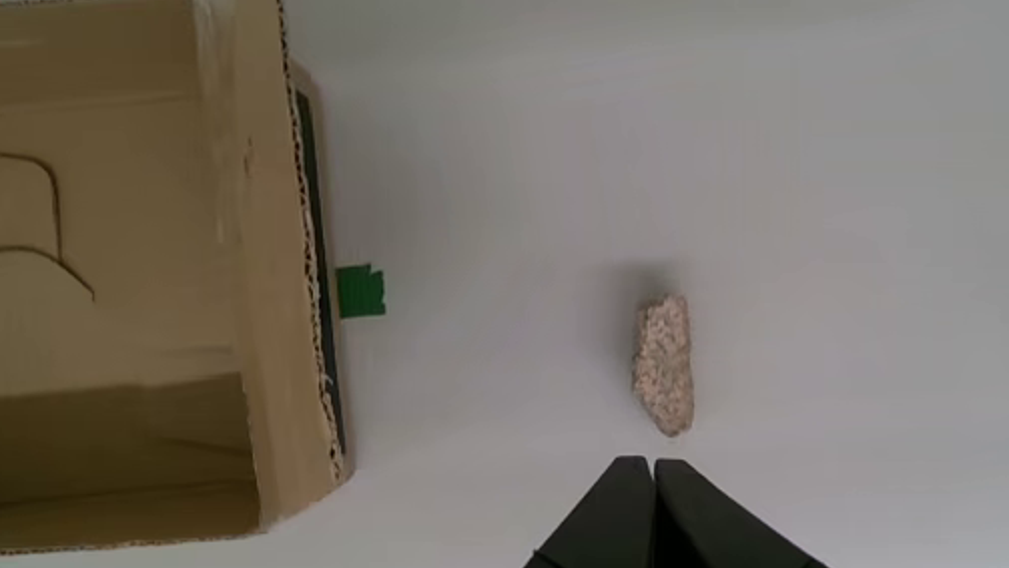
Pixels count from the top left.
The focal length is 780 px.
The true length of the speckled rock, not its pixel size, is 6 cm.
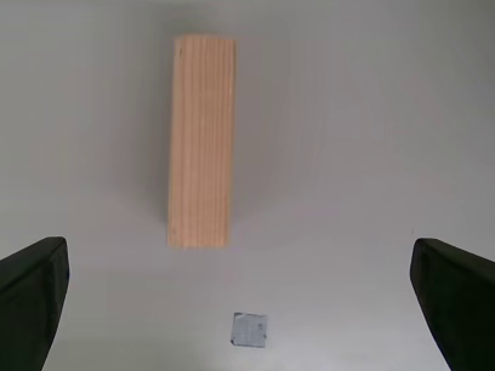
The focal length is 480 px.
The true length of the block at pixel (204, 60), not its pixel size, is 12 cm.
